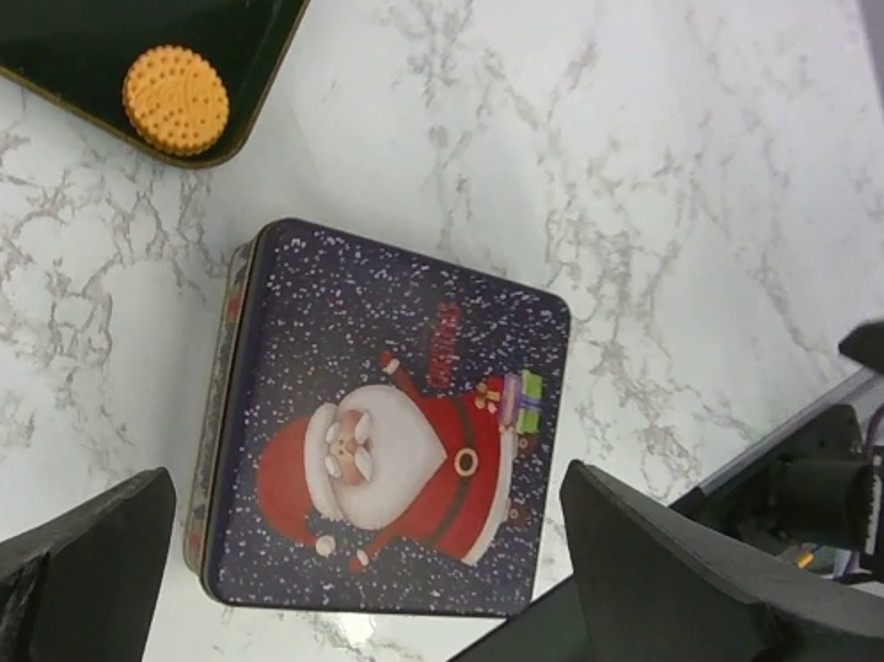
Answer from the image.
To line the gripper up with the dark tray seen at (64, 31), it needs to move 0.137 metres to the left.
The forward offset of the round orange cookie from the gripper's fingertips along the gripper's axis is 0.231 metres.
To center on the round orange cookie, the arm must translate left.
